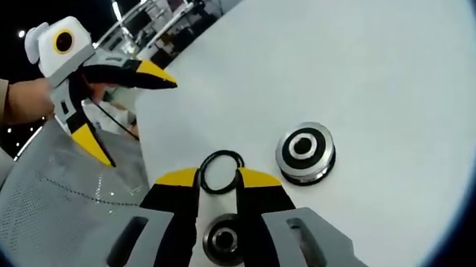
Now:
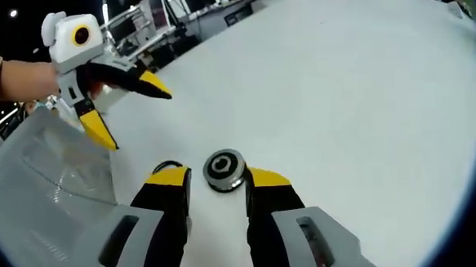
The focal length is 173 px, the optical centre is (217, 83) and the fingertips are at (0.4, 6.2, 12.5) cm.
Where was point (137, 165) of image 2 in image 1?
[164, 162]
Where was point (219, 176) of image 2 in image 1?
[300, 165]
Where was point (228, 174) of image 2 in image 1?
[313, 161]
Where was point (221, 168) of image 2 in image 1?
[304, 152]
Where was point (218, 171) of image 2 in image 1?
[300, 156]
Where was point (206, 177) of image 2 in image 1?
[282, 166]
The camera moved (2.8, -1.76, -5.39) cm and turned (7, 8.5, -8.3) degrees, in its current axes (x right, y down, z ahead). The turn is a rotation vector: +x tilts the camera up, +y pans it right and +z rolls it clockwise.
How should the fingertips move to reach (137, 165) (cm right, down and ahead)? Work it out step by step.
In image 1: (164, 162)
Lens distortion: too large to triangulate
Estimated depth ≈ 22.4 cm
Right of the camera ≈ -12.3 cm
Down from the camera ≈ 12.5 cm
From the fingertips = (right, down, depth) - fingertips = (-12.3, 12.5, 22.4) - (0.4, 6.2, 12.5) = (-12.7, 6.3, 9.9) cm
Between the fingers? no
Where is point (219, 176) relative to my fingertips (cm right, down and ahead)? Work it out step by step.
In image 1: (300, 165)
Lens distortion: too large to triangulate
Estimated depth ≈ 14.4 cm
Right of the camera ≈ 0.2 cm
Down from the camera ≈ 8.6 cm
From the fingertips = (right, down, depth) - fingertips = (0.2, 8.6, 14.4) - (0.4, 6.2, 12.5) = (-0.2, 2.4, 1.9) cm
Between the fingers? no
